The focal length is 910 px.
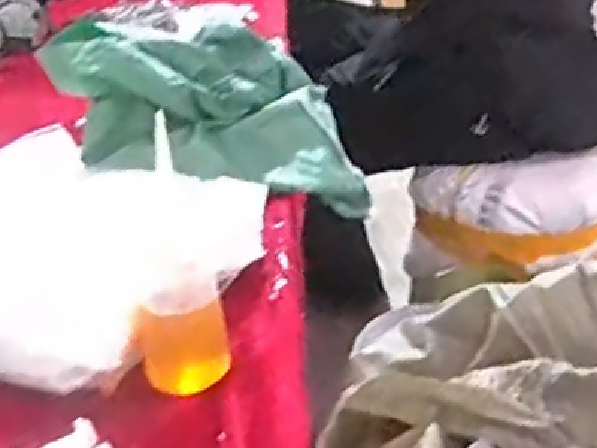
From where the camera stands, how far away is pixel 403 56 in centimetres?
144.2

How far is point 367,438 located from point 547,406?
0.467 ft

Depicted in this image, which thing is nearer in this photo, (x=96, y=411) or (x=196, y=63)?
(x=96, y=411)

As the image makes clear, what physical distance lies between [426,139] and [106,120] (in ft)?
2.755

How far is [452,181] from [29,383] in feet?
2.996

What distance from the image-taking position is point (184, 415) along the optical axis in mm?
527

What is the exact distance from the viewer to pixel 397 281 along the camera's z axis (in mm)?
2034

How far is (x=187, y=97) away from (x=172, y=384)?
279 millimetres

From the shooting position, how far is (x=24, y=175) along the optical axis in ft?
2.484

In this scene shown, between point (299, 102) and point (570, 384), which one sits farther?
point (299, 102)

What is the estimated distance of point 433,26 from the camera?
4.661 feet

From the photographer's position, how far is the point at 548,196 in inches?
51.99

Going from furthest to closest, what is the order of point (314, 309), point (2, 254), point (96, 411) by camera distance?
1. point (314, 309)
2. point (2, 254)
3. point (96, 411)

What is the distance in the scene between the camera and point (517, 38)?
1.436 m

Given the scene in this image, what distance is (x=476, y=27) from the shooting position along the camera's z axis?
143.0cm

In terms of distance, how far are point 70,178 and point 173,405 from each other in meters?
0.270

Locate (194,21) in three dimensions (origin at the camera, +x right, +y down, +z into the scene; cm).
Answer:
(-14.2, -27.7, 122.5)

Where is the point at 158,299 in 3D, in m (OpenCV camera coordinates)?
(-0.079, 0.041, 0.532)

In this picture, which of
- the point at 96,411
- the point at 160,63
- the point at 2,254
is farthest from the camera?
the point at 160,63

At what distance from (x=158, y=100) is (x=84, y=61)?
0.216 feet

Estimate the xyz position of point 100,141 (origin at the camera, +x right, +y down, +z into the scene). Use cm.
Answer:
(-16.1, -6.9, 74.7)

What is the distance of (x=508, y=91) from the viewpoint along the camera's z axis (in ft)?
4.807
